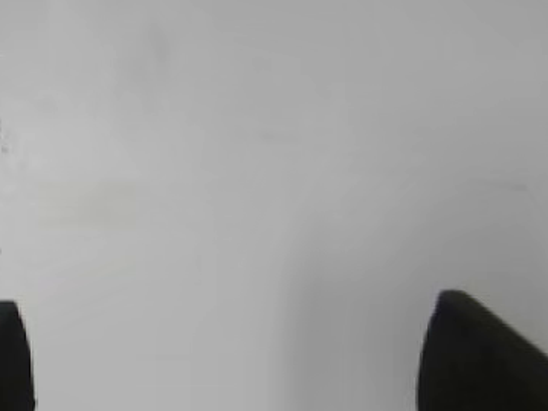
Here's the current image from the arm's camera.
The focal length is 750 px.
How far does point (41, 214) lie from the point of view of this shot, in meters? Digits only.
0.344
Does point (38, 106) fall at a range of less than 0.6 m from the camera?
yes
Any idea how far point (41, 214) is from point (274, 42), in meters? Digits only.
0.136
